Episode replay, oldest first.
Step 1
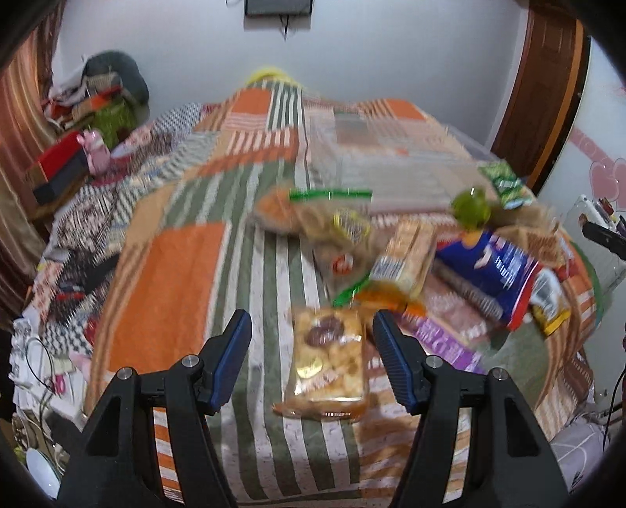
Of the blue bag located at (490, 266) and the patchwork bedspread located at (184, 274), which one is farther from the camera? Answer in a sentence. Comparing the blue bag located at (490, 266) and the patchwork bedspread located at (184, 274), the more distant object is the patchwork bedspread.
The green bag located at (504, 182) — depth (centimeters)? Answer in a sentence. Looking through the camera, the green bag located at (504, 182) is about 20.6 centimetres away.
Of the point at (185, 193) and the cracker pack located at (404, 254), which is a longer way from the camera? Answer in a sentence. Given the point at (185, 193) and the cracker pack located at (404, 254), the farther one from the lens is the point at (185, 193).
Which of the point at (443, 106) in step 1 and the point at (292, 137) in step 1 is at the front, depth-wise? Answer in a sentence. Of the point at (443, 106) in step 1 and the point at (292, 137) in step 1, nearest the camera position is the point at (292, 137) in step 1.
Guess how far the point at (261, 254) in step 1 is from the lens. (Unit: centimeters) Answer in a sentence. Looking through the camera, the point at (261, 254) in step 1 is about 23.0 centimetres away.
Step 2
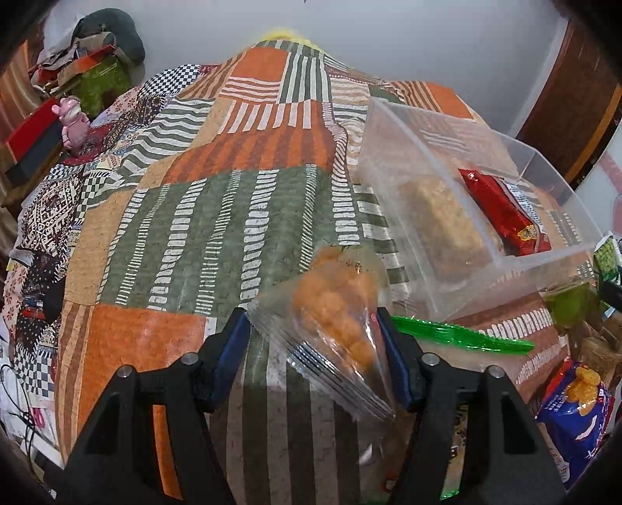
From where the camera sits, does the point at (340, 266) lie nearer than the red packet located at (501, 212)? yes
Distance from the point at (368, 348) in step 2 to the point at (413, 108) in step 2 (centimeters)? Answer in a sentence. As the crow flies, the point at (413, 108) in step 2 to the point at (368, 348) in step 2 is 18.2 centimetres.
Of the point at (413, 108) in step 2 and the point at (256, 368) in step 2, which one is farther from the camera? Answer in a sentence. Depth comparison of the point at (256, 368) in step 2 and the point at (413, 108) in step 2: the farther is the point at (413, 108) in step 2.
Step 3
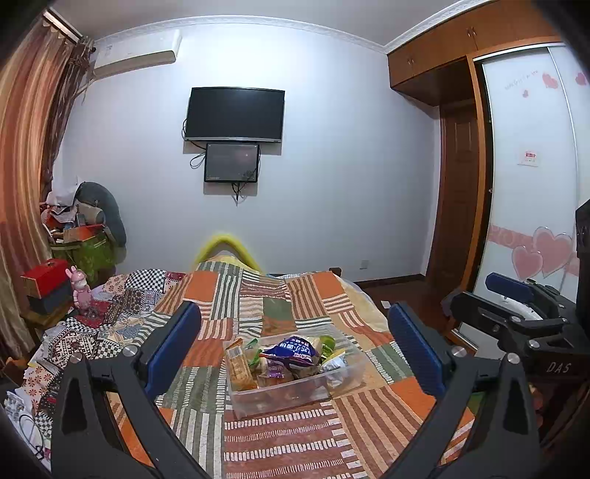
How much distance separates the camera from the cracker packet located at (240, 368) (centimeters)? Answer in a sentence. By my estimate, the cracker packet located at (240, 368) is 32.2 centimetres from the camera.
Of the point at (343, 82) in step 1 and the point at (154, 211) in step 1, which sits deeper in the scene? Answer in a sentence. Comparing the point at (154, 211) in step 1 and the point at (343, 82) in step 1, the more distant object is the point at (343, 82) in step 1.
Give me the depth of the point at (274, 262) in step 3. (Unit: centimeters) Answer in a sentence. The depth of the point at (274, 262) in step 3 is 185.7 centimetres.
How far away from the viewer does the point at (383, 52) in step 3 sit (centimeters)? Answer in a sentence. From the lens, the point at (383, 52) in step 3 is about 162.0 centimetres away.
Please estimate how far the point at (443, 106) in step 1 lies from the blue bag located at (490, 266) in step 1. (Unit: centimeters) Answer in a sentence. The actual distance between the point at (443, 106) in step 1 and the blue bag located at (490, 266) in step 1 is close to 207.0 centimetres.
